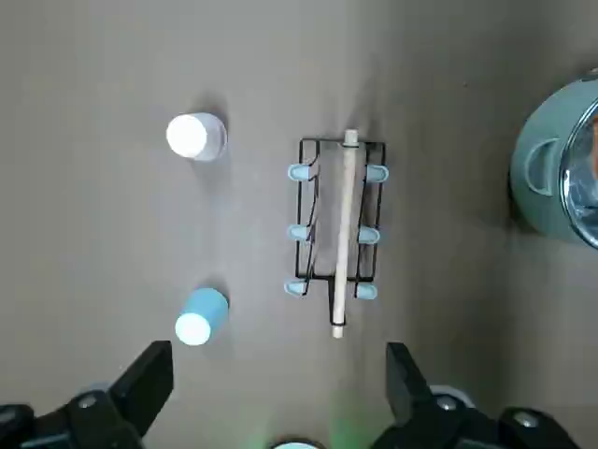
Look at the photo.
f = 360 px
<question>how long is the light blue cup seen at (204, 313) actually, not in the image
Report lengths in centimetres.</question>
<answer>9.6 cm</answer>
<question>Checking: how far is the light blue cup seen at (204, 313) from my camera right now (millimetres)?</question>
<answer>564 mm</answer>
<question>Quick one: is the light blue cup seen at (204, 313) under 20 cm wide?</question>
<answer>yes</answer>
